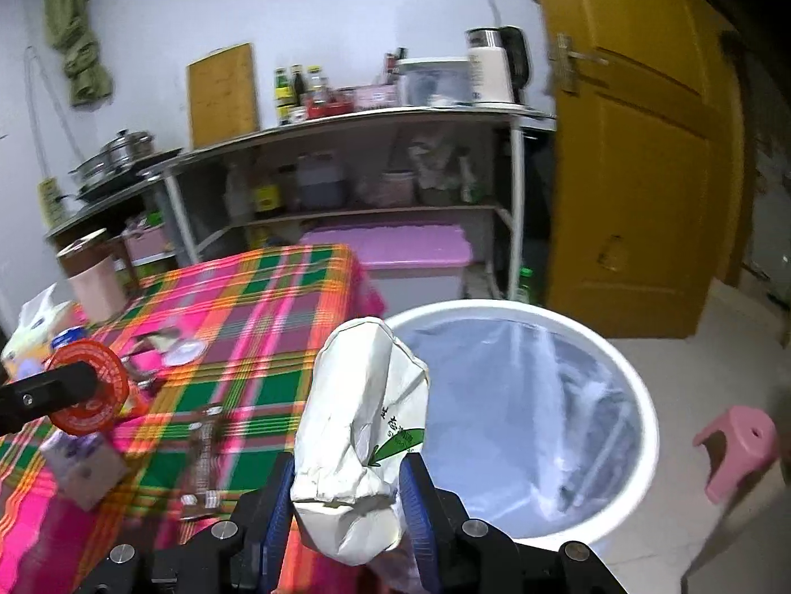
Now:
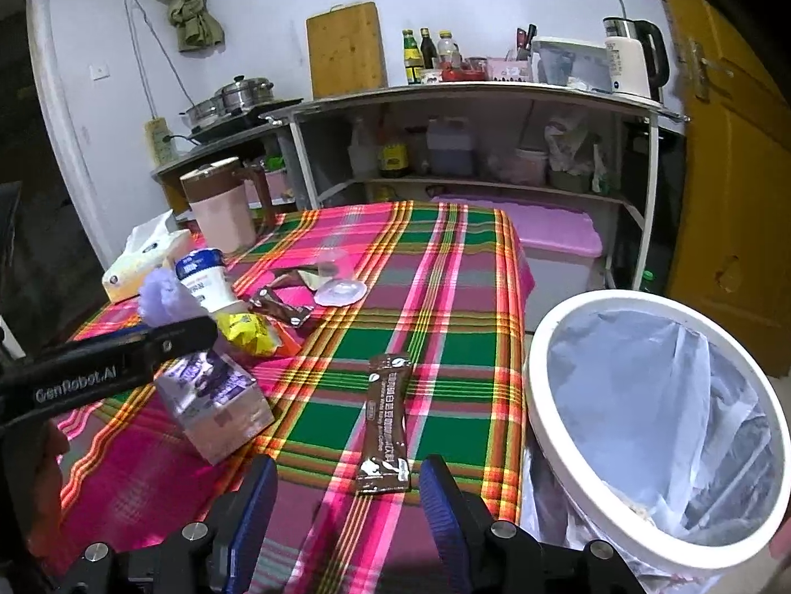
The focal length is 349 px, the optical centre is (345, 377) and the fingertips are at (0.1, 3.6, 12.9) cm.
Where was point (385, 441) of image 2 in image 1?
[199, 478]
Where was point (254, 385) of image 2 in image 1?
[105, 443]
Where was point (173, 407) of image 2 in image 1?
[56, 468]
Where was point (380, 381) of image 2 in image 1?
[201, 428]
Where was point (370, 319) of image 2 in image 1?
[205, 373]
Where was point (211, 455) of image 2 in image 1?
[85, 504]
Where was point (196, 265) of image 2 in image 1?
[66, 342]
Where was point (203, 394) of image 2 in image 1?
[71, 455]
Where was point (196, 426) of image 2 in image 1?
[69, 482]
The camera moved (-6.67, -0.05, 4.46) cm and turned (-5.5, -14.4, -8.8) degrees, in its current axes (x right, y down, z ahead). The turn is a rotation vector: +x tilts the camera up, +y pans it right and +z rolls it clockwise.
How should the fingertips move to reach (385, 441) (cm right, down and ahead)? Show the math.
In image 1: (199, 478)
Lens distortion: too large to triangulate
Depth by eye ~ 18.1 cm
Right of the camera = (x - centre x) * depth / focal length = (385 - 345) * 18.1 / 349 = 2.1 cm
Down from the camera = (y - centre y) * depth / focal length = (441 - 377) * 18.1 / 349 = 3.3 cm
From the fingertips = (right, down, depth) - fingertips = (2.1, 3.3, 18.1) - (0.1, 3.6, 12.9) = (2.0, -0.3, 5.2) cm
Is that point where the fingertips would close? no
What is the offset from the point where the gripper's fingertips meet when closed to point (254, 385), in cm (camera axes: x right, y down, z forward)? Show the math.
In image 1: (105, 443)
Lens distortion: too large to triangulate
Depth by eye ~ 19.3 cm
Right of the camera ~ -5.2 cm
Down from the camera ~ 0.5 cm
From the fingertips = (right, down, depth) - fingertips = (-5.2, 0.5, 19.3) - (0.1, 3.6, 12.9) = (-5.3, -3.1, 6.4) cm
Is that point where the fingertips would close? no
